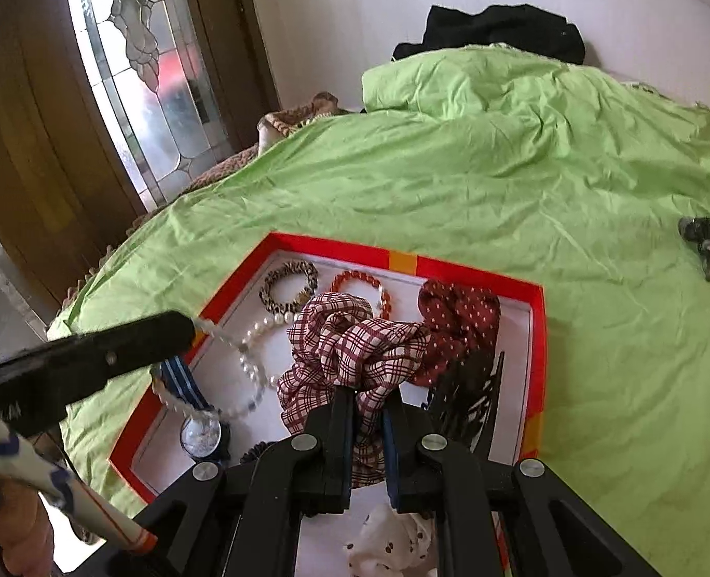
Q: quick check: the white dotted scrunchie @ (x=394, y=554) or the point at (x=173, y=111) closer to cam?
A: The white dotted scrunchie @ (x=394, y=554)
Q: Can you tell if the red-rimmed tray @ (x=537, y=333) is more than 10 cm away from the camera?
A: Yes
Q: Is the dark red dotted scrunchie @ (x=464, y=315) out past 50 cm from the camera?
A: No
